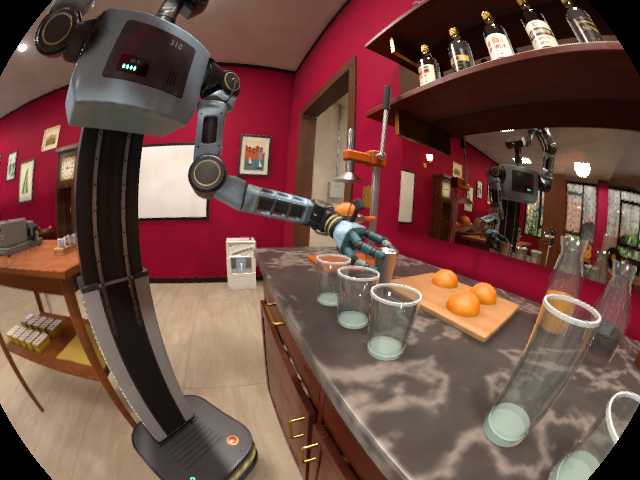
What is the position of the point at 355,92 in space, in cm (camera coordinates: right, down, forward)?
(23.5, -97.8, 119.3)

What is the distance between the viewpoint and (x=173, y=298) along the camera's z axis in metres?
2.031

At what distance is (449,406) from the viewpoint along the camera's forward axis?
6.08 inches

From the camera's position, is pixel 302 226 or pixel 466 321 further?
pixel 302 226

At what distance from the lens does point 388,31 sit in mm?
573

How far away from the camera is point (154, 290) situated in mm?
2116

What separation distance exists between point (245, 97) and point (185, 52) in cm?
268.7

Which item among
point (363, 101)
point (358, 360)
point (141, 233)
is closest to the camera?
point (358, 360)

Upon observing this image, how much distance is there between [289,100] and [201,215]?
1987 mm

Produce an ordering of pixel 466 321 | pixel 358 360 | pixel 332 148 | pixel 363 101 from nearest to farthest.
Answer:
1. pixel 358 360
2. pixel 466 321
3. pixel 363 101
4. pixel 332 148

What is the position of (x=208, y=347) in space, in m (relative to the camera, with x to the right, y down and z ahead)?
(-0.860, 0.830, 1.377)

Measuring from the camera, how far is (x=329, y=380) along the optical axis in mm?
214

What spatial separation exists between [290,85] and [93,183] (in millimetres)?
3109

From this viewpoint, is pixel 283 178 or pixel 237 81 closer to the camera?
pixel 237 81

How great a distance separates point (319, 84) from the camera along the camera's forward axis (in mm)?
1754

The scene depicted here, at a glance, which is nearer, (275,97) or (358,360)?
(358,360)

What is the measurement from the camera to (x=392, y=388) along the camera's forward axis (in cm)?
19.7

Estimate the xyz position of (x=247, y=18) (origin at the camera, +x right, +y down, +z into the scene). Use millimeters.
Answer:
(-761, -2324, 1320)

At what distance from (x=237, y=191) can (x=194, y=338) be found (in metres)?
1.589

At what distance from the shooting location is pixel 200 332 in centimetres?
154.4

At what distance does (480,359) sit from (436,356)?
0.073m

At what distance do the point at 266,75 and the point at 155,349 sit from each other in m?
3.313

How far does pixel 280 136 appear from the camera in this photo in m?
2.680
